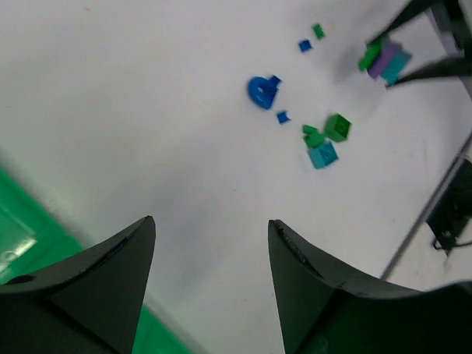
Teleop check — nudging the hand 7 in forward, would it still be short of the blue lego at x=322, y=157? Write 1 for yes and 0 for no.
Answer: 1
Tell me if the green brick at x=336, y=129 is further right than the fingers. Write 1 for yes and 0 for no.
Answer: 1
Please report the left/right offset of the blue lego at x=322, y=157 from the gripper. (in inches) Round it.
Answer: Lining my fingers up with the blue lego at x=322, y=157 takes a sideways move of 6 in right.
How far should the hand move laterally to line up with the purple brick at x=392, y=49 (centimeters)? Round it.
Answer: The left/right displacement of the purple brick at x=392, y=49 relative to the tool tip is 22 cm right.
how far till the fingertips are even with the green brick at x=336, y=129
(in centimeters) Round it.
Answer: Projected onto the approach axis, the distance from the fingertips to the green brick at x=336, y=129 comes to 28 cm.
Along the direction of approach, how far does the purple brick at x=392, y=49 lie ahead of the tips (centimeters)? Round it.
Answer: Ignoring sideways offset, the purple brick at x=392, y=49 is ahead of the fingertips along the gripper's pointing direction by 31 cm.
